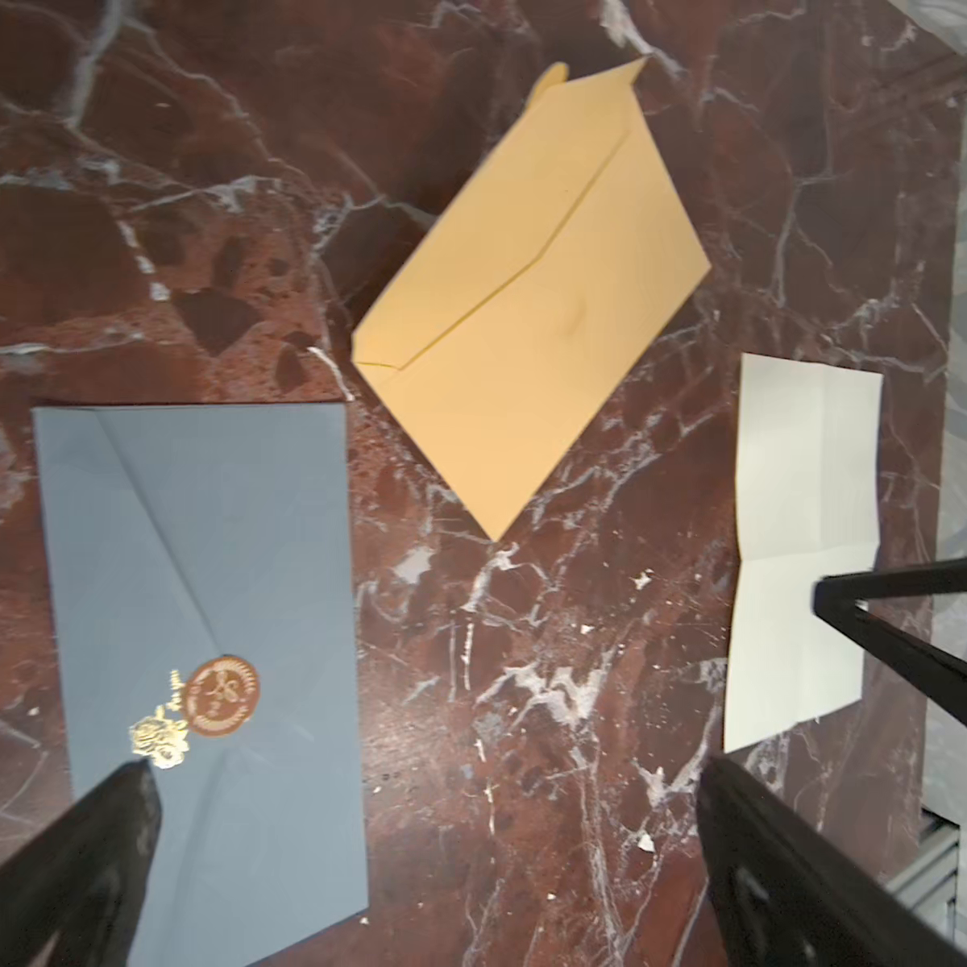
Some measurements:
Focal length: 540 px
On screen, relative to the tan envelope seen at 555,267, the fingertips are lower.
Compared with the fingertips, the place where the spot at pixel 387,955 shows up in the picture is lower.
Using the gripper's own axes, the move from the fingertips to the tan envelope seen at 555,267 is 6.9 centimetres to the right, 5.3 centimetres up and 24.0 centimetres forward.
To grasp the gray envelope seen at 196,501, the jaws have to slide left.
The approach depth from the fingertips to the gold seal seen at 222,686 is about 9.7 centimetres.
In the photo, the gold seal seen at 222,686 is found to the left of the gripper.
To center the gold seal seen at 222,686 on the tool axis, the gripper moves 8.1 centimetres to the left and 7.9 centimetres down.
